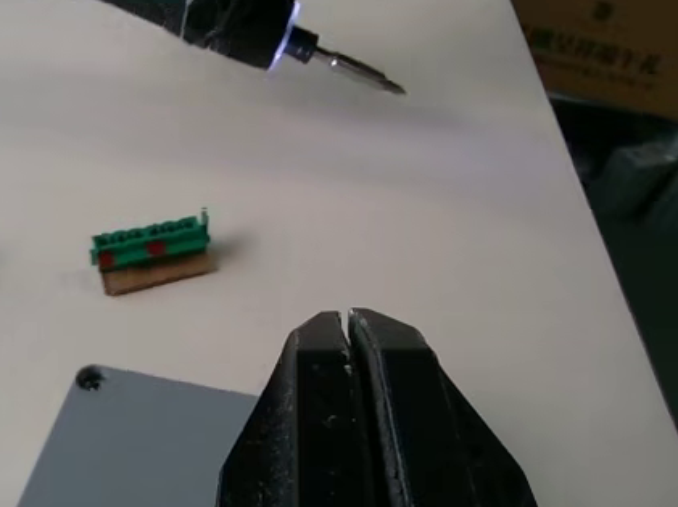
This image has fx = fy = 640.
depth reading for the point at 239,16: 26.1cm
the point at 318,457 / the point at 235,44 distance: 24.0cm
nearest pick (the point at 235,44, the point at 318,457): The point at 318,457
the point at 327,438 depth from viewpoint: 6.4cm
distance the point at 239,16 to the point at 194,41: 2.2cm
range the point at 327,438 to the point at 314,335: 1.8cm
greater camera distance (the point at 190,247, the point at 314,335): The point at 190,247
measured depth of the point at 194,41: 26.7cm
